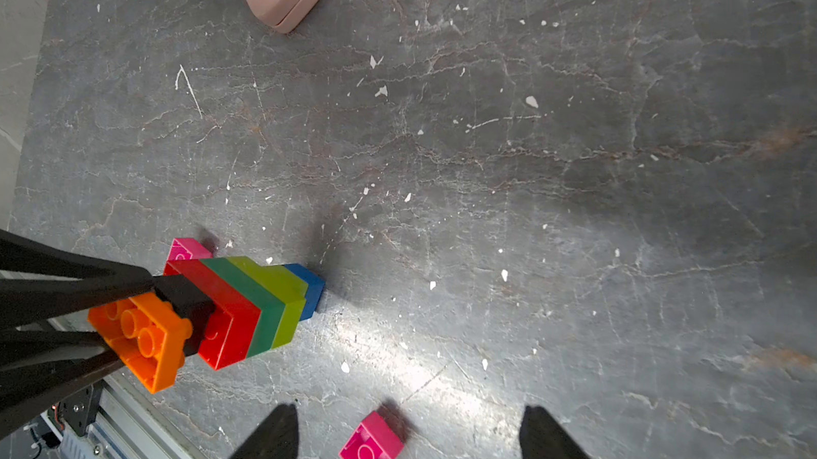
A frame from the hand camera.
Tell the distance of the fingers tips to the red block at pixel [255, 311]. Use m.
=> It's 0.14 meters.
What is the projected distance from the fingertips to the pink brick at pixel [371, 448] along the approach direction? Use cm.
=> It's 8 centimeters.
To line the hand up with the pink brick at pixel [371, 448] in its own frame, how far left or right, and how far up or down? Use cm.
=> It's 3 centimeters to the left and 14 centimeters down in the gripper's frame.
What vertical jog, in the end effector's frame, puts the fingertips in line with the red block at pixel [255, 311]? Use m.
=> The up/down move of the end effector in its own frame that lines it up with the red block at pixel [255, 311] is 0.04 meters down.
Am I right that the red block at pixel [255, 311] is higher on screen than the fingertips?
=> Yes.
